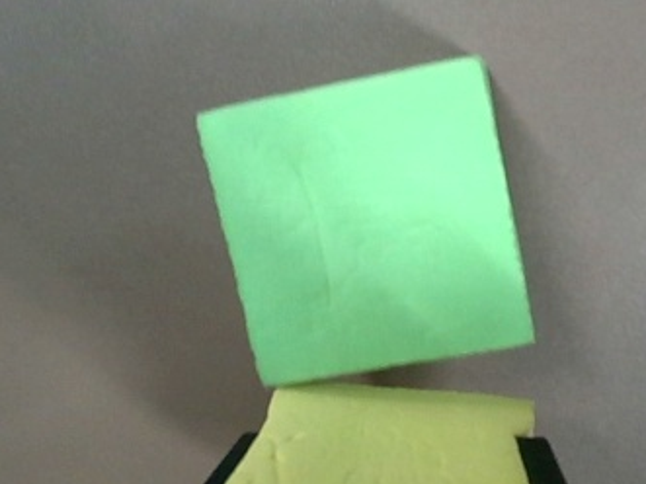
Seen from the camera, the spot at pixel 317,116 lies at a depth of 153 mm.
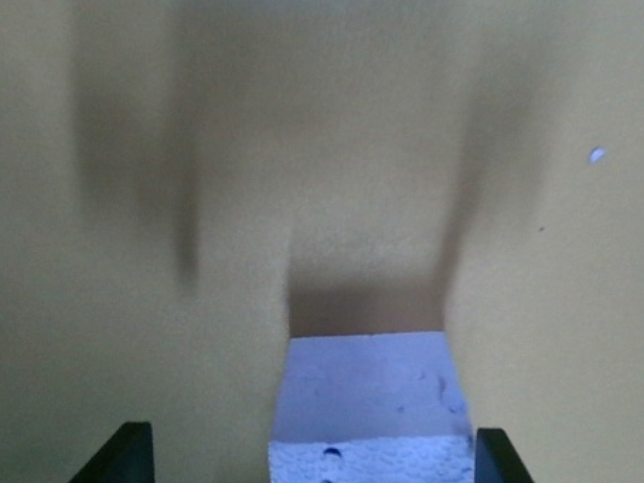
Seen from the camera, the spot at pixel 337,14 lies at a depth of 175 mm.
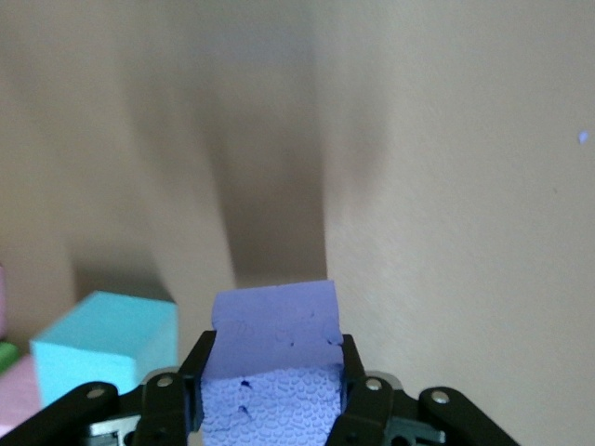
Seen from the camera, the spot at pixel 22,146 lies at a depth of 223 mm.
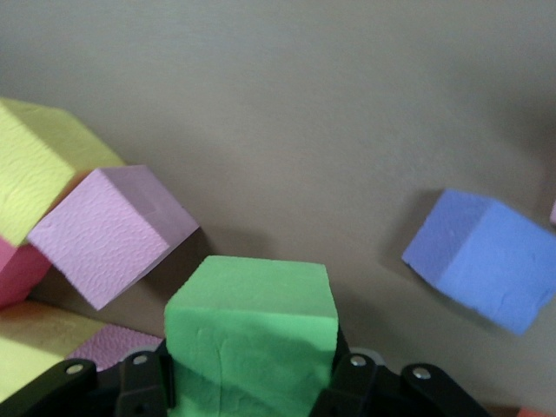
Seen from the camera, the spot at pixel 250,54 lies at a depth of 228 mm.
